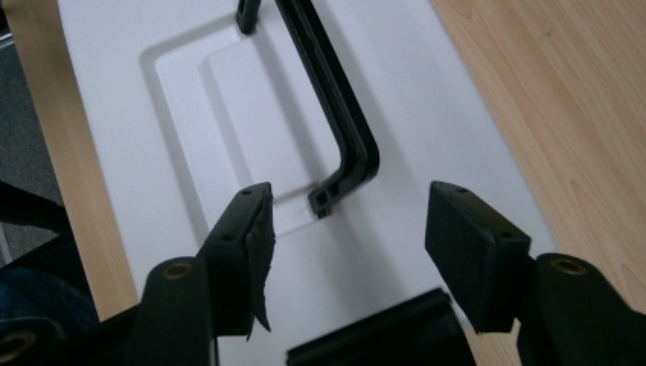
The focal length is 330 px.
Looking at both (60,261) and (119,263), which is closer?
(119,263)

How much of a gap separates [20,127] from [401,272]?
1.312m

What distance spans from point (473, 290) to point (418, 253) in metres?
0.064

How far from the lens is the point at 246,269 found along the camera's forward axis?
7.1 centimetres

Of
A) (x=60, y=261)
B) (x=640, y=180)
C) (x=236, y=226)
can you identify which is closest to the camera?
(x=236, y=226)

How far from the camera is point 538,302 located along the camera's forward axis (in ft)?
0.206

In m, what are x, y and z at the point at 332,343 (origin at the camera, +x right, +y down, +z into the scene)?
(0.004, 0.063, 0.129)

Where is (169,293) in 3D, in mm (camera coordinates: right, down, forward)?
(-28, 20, 61)

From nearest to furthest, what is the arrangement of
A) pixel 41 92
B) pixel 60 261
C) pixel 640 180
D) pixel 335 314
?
pixel 335 314
pixel 640 180
pixel 41 92
pixel 60 261

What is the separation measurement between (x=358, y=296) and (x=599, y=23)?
344 millimetres

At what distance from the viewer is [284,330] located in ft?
0.447

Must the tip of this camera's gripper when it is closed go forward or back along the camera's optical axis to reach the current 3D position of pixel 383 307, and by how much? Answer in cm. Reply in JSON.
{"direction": "forward", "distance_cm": 2.3}

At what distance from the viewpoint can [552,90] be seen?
0.290 metres

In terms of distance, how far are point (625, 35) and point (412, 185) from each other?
30.3cm

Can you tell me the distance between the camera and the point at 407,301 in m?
0.136

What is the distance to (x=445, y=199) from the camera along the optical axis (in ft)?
0.291

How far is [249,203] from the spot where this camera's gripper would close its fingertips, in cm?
3.7

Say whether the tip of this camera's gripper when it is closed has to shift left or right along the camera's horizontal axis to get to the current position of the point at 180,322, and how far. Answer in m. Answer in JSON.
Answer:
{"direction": "left", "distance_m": 0.032}

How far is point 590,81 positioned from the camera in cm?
28.9

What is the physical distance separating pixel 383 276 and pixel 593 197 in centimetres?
24.4

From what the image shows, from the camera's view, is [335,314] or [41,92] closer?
[335,314]

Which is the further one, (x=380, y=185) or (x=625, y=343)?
(x=380, y=185)

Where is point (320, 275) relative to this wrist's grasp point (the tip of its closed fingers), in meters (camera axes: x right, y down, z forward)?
(-0.009, 0.031, 0.028)

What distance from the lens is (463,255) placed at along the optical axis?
0.080m

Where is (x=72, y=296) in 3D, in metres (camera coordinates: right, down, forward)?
(-0.262, 0.118, 0.344)

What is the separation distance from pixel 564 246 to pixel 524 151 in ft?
0.275

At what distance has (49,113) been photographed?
31.7 centimetres
